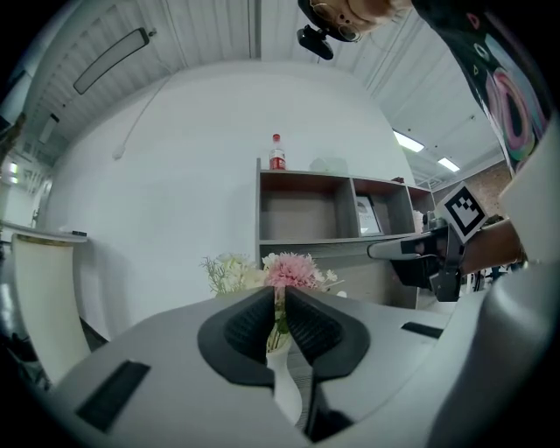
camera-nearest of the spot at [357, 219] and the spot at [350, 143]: spot at [357, 219]
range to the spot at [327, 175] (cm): 45
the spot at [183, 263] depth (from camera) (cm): 45
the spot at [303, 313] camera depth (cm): 8
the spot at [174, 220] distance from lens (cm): 48
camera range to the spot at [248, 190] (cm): 54
